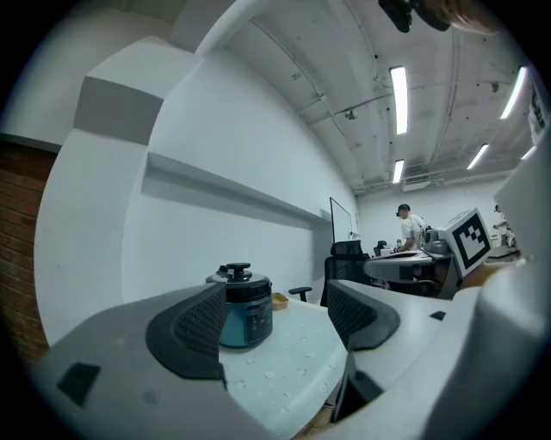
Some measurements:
- I'd like to know how much farther point column 246, row 266 is than point column 240, row 323 from where the camera is.
- approximately 152 mm
- Estimate the distance from the camera to the cooker at column 247, row 307.
- approximately 332 mm
- Of point column 355, row 195 and point column 325, row 237, which is a longer way from the camera?
- point column 355, row 195
- How far away does point column 157, row 227 sit from the point where this was shot?
- approximately 502 mm
- What's the depth to point column 384, row 266?
- approximately 155 mm
- How far apart are the cooker at column 247, row 307 and point column 325, row 237 in real space, point to point?
- approximately 1882 mm
- Tell me the distance between the camera and point column 211, row 227.
- approximately 720 mm
- Between point column 157, row 227 and point column 384, row 266, what's the distance?
- approximately 818 mm
